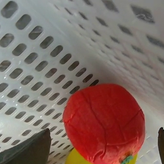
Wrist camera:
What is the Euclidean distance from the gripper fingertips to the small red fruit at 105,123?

2.0 cm

